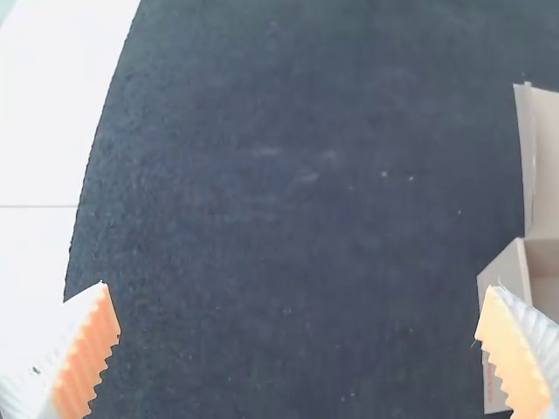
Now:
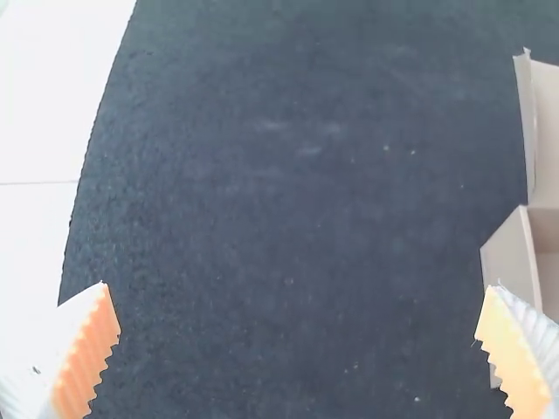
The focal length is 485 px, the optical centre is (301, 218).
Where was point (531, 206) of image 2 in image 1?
[528, 238]
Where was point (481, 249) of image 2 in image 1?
[478, 276]
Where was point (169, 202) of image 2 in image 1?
[167, 230]
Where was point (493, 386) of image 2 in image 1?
[486, 412]
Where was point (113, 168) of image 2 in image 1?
[111, 195]
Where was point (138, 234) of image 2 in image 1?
[137, 262]
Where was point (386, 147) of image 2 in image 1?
[384, 174]
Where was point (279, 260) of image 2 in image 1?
[277, 289]
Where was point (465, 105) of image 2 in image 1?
[463, 128]
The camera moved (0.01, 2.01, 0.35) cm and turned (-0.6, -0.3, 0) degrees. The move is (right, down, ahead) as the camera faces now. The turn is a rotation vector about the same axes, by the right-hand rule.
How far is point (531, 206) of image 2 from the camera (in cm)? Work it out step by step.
In image 1: (528, 238)
Lens distortion: too large to triangulate
Depth ≈ 32.1 cm
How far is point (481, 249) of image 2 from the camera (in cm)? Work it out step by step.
In image 1: (478, 276)
Lens distortion: too large to triangulate
Depth ≈ 39.8 cm
